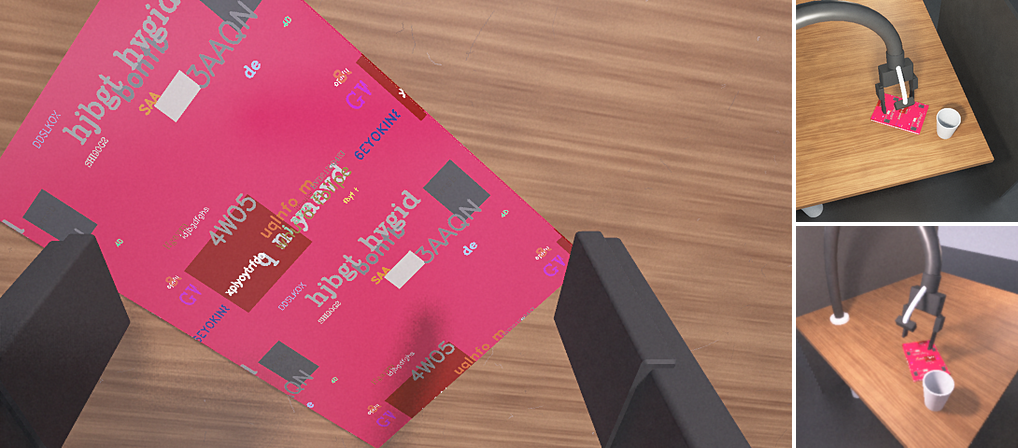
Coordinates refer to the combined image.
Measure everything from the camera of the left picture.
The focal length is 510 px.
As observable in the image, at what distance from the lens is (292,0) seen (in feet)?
0.556

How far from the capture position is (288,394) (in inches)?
9.23

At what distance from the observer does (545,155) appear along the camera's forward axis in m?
0.206

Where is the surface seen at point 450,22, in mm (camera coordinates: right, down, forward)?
(19, -72, 184)

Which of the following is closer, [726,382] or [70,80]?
[70,80]

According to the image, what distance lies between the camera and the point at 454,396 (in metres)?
0.253

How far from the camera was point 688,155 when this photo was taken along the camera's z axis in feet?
0.687

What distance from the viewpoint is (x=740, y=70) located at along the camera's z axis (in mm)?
197

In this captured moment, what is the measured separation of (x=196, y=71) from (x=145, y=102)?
0.022m

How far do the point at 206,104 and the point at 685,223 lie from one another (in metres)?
0.202

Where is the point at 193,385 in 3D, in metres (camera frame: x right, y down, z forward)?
(-0.096, 0.076, 0.241)

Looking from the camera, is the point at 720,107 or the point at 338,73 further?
the point at 720,107

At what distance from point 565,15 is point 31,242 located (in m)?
0.226

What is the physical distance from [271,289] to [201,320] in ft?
0.110

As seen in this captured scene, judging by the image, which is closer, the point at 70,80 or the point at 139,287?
the point at 70,80

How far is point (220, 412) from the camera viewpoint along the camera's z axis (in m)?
0.248

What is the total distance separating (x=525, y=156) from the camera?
206 mm
